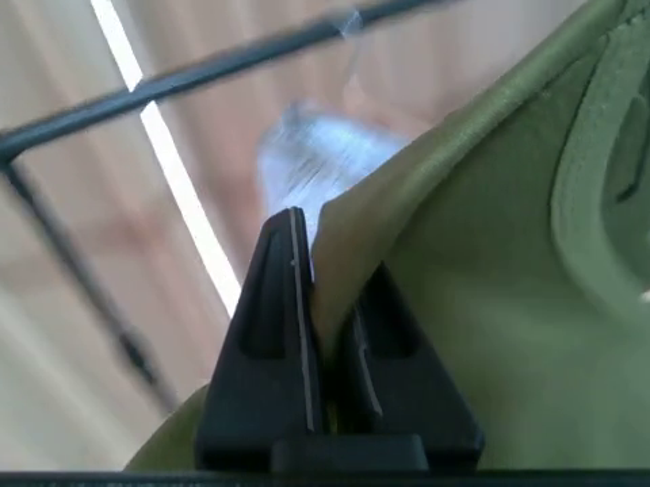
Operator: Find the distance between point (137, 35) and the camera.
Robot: 21.1 inches
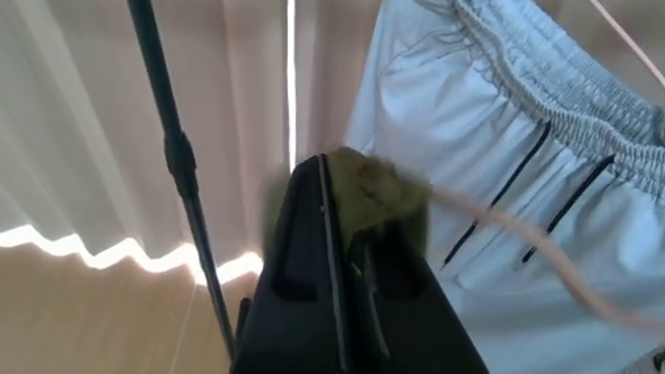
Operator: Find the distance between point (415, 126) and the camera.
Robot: 19.6 inches
